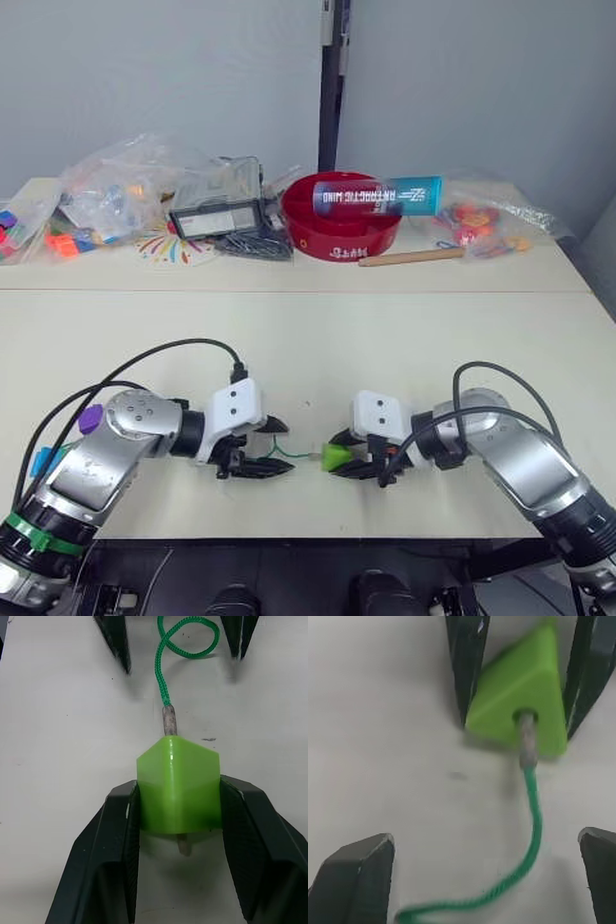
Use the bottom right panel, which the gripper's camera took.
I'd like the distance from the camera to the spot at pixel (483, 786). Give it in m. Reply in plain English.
It's 0.124 meters away.

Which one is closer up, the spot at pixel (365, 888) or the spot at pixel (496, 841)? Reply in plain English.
The spot at pixel (365, 888) sits closer.

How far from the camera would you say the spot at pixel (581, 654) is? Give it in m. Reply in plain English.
Its depth is about 0.127 meters.

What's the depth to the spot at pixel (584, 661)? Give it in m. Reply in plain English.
Approximately 0.124 meters.

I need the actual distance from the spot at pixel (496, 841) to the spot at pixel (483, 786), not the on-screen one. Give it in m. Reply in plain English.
I get 0.019 meters.

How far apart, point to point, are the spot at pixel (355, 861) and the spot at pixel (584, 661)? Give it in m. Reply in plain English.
My estimate is 0.089 meters.

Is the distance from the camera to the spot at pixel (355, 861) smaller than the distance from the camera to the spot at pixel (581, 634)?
yes

